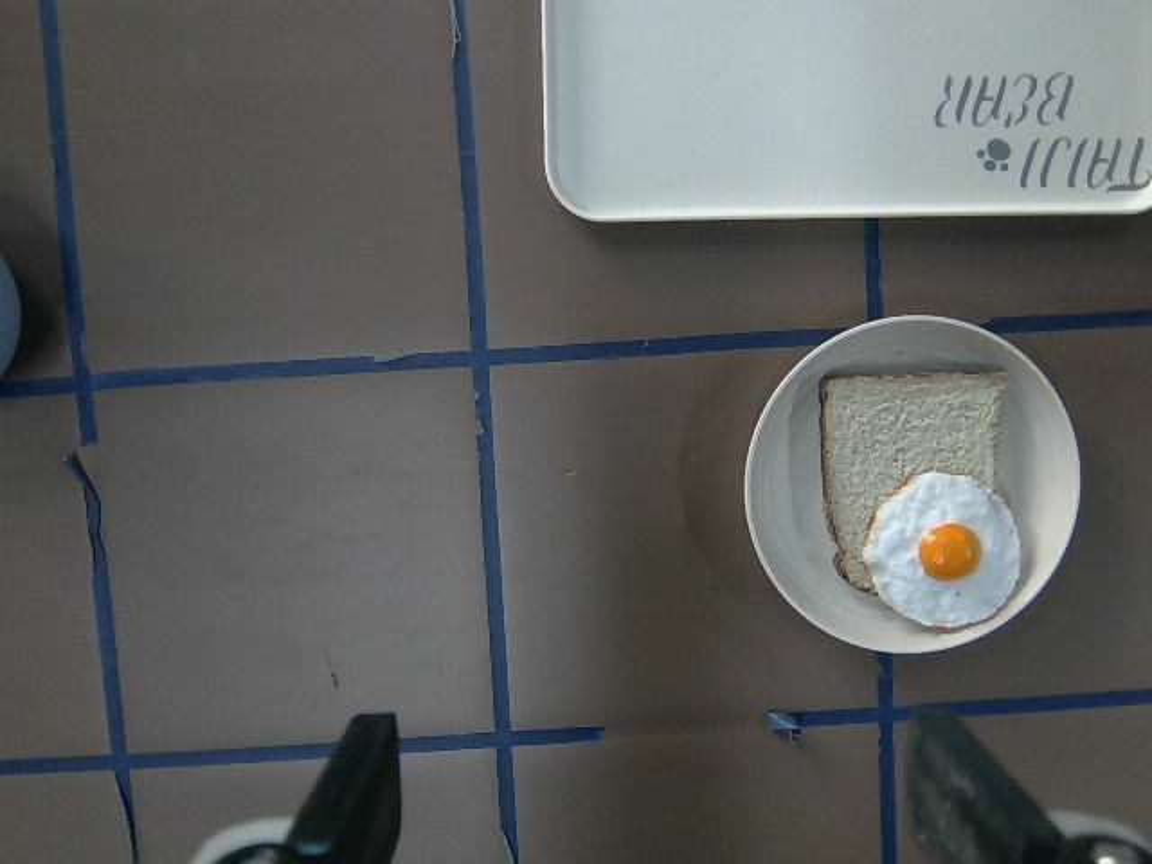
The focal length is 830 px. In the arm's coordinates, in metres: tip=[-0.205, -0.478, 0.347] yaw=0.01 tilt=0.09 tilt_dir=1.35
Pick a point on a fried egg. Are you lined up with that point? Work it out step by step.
Fried egg: at (942, 544)
Spot straight below the gripper: (594, 512)
Error right in the image ~ 0.201 m
Error up in the image ~ -0.018 m
Image right, in the arm's axes = (cos(yaw), sin(yaw)) = (cos(0.01), sin(0.01)) = (1.000, 0.010)
Image up, in the arm's axes = (-sin(yaw), cos(yaw)) = (-0.010, 1.000)
Move = error right * image right + error up * image up = 0.201 * (1.000, 0.010) + (-0.018) * (-0.010, 1.000) = (0.201, -0.016) m
New position = tip + move = (-0.205, -0.478) + (0.201, -0.016) = (-0.004, -0.494) m
Distance to move = sqrt(0.201**2 + (-0.016)**2) = 0.202 m
Lined up (within 0.02 m)? 0.202 >= 0.02, so no
